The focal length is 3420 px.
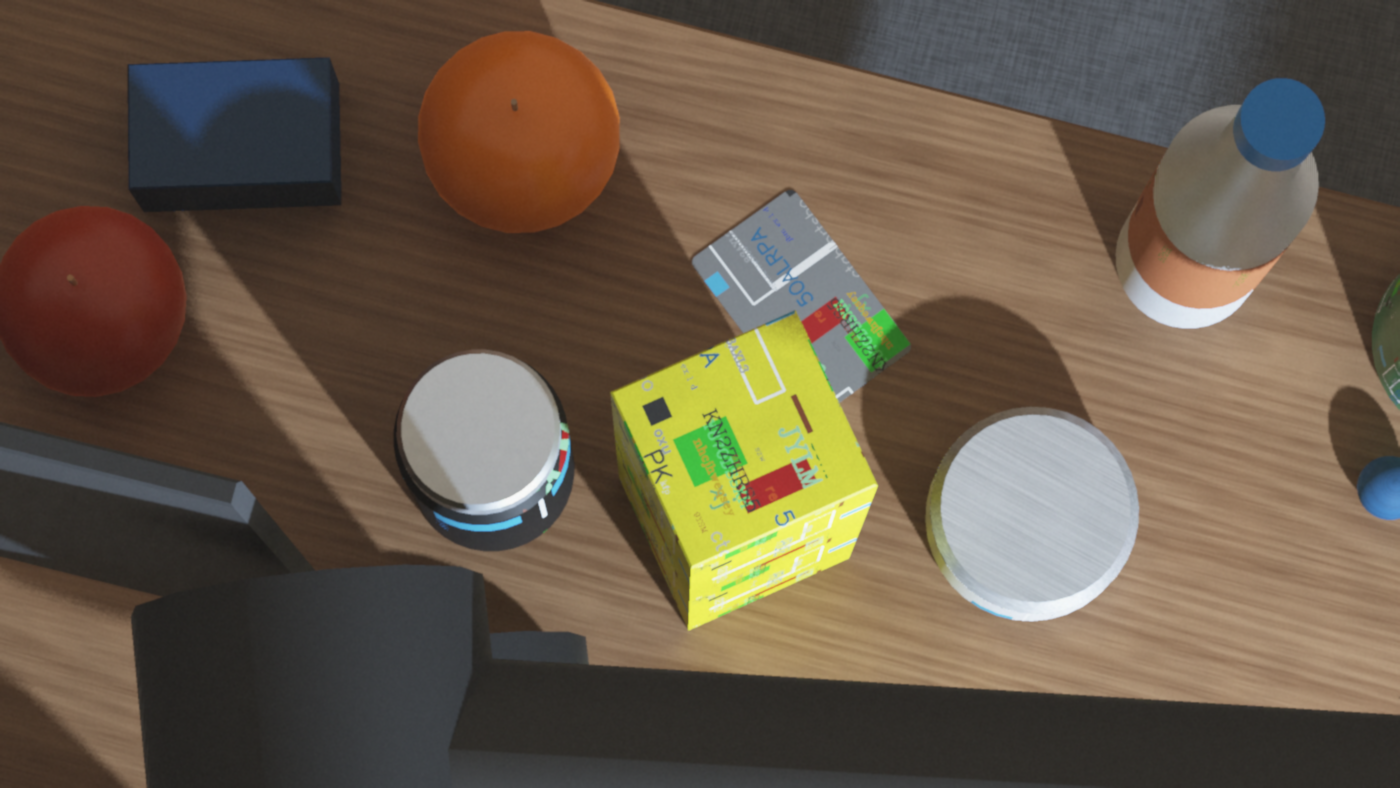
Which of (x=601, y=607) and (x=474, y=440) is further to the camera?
(x=601, y=607)

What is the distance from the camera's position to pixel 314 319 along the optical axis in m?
1.44

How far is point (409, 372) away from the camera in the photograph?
1431mm

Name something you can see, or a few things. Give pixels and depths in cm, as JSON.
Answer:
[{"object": "jar", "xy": [485, 450], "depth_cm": 131.6}, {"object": "can", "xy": [1031, 513], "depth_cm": 138.7}]

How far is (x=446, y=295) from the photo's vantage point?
1.44m

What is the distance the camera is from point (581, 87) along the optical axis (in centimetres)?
138.3

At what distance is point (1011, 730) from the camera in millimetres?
1037

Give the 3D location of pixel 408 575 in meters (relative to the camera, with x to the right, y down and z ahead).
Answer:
(-0.085, 0.053, 1.002)

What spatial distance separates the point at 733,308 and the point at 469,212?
0.12 metres

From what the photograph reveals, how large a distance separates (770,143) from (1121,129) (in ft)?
2.18

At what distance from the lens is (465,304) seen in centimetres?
143.6

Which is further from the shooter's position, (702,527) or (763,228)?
(763,228)

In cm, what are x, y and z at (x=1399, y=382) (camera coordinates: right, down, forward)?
(28.7, -0.5, 140.1)

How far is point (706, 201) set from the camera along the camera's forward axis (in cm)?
144.5

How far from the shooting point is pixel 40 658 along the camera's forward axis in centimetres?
140.9

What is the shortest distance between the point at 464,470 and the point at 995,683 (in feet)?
0.82

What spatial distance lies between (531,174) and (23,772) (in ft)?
1.06

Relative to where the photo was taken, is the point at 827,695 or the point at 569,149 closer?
the point at 827,695
